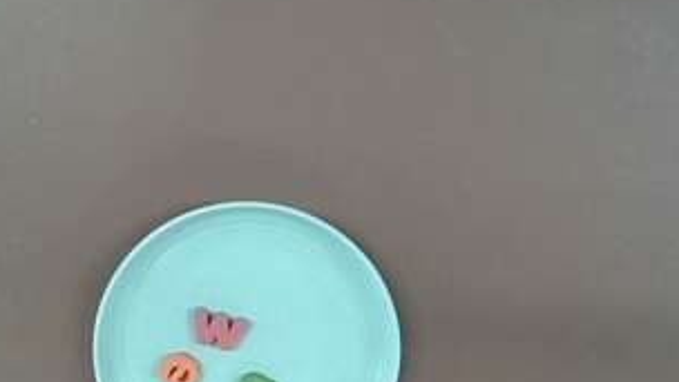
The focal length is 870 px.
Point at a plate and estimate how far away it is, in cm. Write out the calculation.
Position in the image: (260, 291)
Edge pixels: (94, 349), (398, 349)
Size in pixels = 398 - 94 = 304 px
Physical size ≈ 19.8 cm
Distance = focal length · physical size / size in pixels = 870 · 19.8 / 304 = 56.7 cm
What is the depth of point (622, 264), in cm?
58.0
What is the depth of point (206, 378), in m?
0.584
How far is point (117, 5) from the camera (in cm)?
54.6
